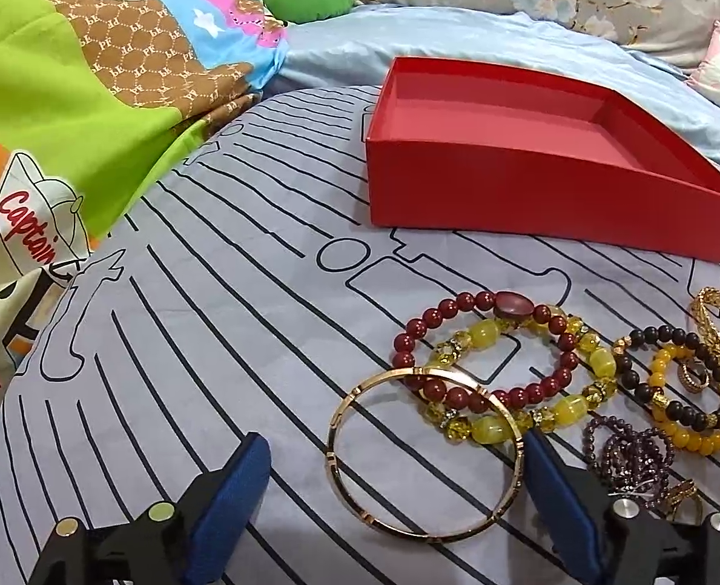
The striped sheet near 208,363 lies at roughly 14.1 cm from the camera.
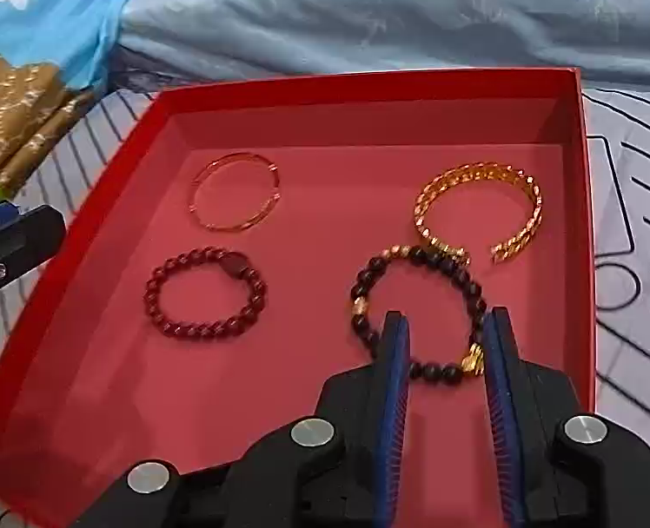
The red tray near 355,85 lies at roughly 26.1 cm from the camera.
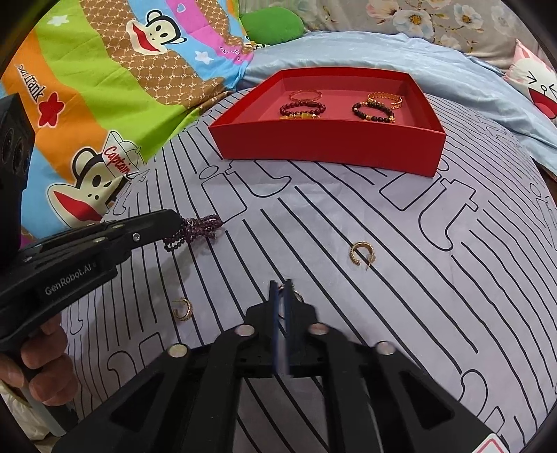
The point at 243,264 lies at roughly 16.3 cm from the camera.
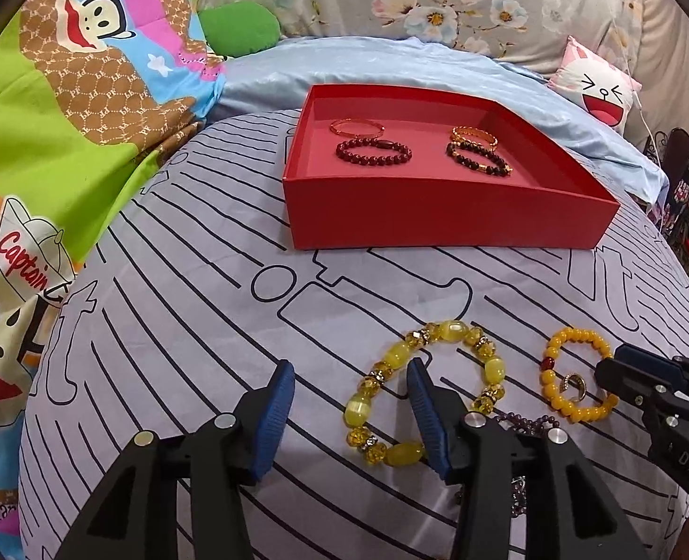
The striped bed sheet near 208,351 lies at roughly 12.9 cm from the camera.
